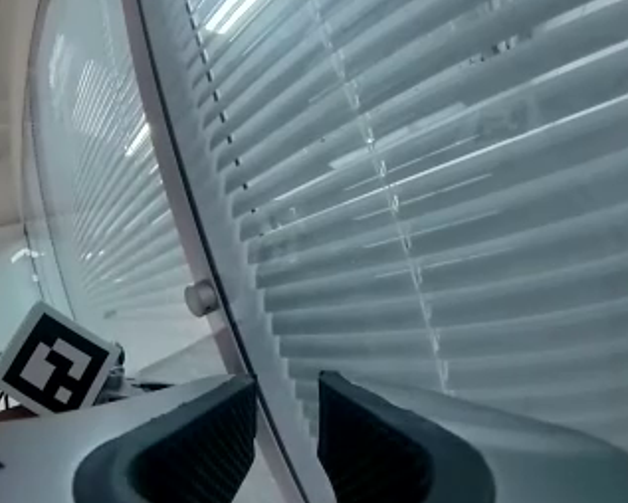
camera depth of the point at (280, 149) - 20.2 cm
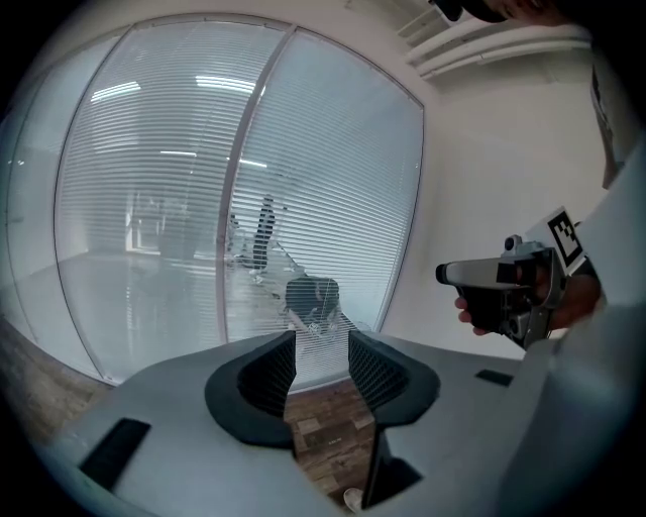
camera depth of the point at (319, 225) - 74.5 cm
